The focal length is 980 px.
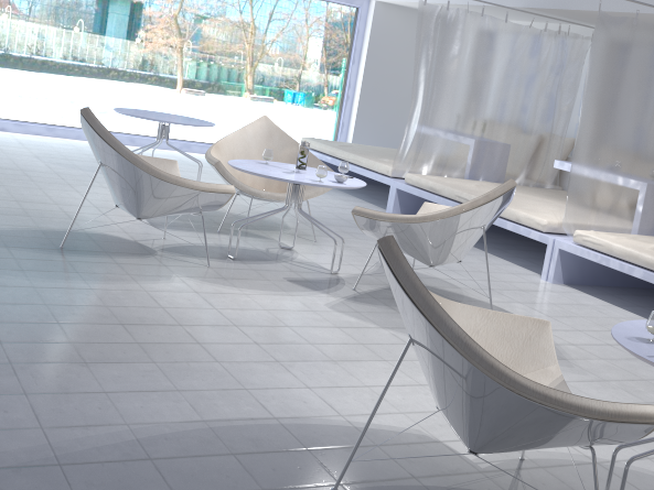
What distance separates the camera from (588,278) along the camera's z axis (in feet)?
21.9

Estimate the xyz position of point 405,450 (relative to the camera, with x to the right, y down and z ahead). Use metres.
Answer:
(0.26, 0.67, 3.24)

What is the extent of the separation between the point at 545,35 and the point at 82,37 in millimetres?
5574

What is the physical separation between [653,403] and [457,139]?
478cm

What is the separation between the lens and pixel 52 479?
106 inches

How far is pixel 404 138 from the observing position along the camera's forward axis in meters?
8.46

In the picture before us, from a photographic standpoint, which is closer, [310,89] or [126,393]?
[126,393]

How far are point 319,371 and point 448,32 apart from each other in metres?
5.11

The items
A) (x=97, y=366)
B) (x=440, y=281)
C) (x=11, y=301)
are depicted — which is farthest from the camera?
(x=440, y=281)

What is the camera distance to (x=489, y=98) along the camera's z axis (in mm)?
8625

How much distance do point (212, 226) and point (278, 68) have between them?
638 cm

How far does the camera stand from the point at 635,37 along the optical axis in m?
6.43

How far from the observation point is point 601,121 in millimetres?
6463

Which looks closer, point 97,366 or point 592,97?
point 97,366

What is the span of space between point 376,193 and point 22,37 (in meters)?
4.54

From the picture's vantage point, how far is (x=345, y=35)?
12934 mm

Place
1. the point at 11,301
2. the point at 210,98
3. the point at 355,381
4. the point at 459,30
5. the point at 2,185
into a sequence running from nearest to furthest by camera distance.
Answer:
the point at 355,381 → the point at 11,301 → the point at 2,185 → the point at 459,30 → the point at 210,98

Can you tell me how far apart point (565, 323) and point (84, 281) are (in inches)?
101

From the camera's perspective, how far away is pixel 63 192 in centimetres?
701

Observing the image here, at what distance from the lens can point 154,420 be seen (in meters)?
3.20

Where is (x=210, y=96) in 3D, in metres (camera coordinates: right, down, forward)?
(-1.45, -1.87, 12.34)

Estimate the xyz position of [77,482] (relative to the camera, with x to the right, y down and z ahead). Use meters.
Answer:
(-0.65, 0.63, 2.70)

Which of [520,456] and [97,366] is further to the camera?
[97,366]
